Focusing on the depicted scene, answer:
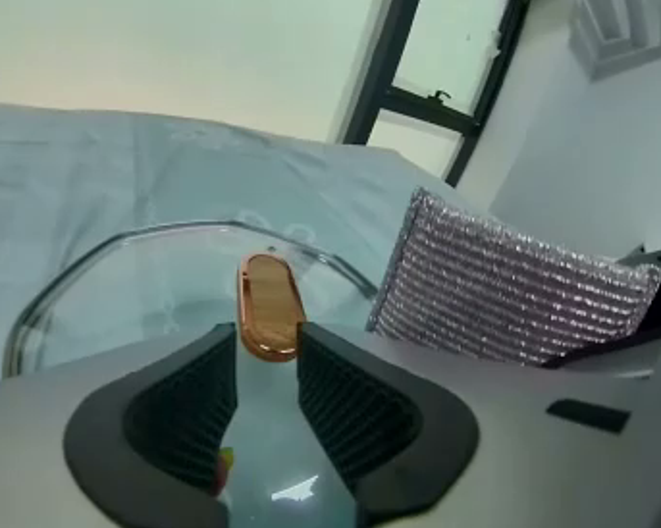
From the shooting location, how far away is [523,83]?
132.0 centimetres

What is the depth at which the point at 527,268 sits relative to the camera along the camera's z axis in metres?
0.109

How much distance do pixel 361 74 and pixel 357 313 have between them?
1.076 metres

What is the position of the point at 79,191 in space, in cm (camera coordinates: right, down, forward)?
(-28.1, -6.6, 24.7)

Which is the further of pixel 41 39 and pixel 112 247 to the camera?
pixel 41 39

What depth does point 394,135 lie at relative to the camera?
1.332m

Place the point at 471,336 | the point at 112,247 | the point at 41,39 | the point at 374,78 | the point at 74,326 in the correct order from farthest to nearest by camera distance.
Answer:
the point at 374,78, the point at 41,39, the point at 112,247, the point at 74,326, the point at 471,336

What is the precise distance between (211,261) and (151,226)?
0.252 feet

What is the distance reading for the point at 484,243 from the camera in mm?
116

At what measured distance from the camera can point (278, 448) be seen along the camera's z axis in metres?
0.173

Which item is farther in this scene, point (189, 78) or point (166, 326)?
point (189, 78)

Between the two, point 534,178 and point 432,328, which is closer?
point 432,328

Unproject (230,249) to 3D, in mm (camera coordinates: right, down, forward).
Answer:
(-101, -12, 286)

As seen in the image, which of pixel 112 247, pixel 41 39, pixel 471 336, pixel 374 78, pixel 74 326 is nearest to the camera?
pixel 471 336

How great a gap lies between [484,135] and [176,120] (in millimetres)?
1731

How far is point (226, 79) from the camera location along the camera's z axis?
0.786 m

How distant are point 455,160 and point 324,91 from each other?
1104mm

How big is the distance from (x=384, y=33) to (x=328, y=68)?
26.6cm

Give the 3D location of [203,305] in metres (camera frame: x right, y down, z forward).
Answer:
(-0.100, 0.037, 0.224)

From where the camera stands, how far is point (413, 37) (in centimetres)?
98.7

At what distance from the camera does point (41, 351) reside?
135mm

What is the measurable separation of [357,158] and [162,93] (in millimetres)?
658

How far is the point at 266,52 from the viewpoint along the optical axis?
2.590 ft
